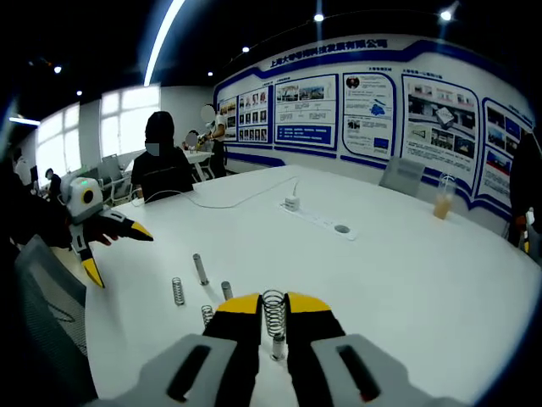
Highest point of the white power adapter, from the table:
40 mm.
